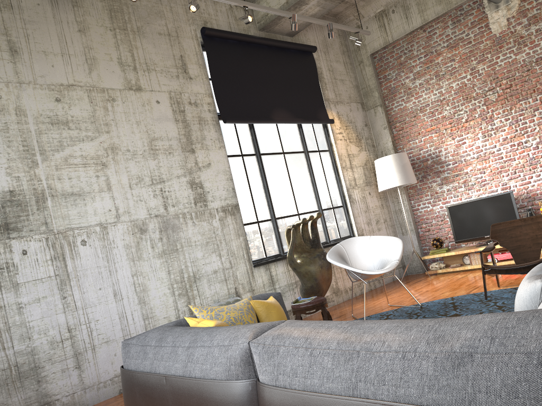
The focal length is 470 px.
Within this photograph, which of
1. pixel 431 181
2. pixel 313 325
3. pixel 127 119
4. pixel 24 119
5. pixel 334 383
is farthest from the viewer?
pixel 431 181

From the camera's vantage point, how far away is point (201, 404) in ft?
7.13

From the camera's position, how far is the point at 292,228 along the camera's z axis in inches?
255

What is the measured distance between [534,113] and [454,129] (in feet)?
4.16

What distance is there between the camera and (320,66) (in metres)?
8.65

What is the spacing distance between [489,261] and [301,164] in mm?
3500

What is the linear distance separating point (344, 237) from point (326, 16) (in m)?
4.33

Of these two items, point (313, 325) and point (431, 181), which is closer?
point (313, 325)

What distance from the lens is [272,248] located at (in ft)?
23.3

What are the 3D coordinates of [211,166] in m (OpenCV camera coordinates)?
(-0.83, -0.71, 6.52)

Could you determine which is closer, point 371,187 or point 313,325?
point 313,325

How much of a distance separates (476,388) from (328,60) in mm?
8411

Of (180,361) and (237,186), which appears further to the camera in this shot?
(237,186)

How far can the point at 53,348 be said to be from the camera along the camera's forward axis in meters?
4.74

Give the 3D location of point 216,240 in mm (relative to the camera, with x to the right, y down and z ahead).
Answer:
(-732, 306, 6329)

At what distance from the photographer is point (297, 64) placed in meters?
8.15

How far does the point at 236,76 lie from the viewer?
717 centimetres

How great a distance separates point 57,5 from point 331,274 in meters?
4.90

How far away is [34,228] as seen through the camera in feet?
15.9

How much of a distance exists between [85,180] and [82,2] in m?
2.26

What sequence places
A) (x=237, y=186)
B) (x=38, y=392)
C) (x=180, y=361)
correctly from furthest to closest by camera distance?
(x=237, y=186) > (x=38, y=392) > (x=180, y=361)

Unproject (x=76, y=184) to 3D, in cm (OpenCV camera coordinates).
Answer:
(-217, -37, 523)

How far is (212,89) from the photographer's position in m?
6.96
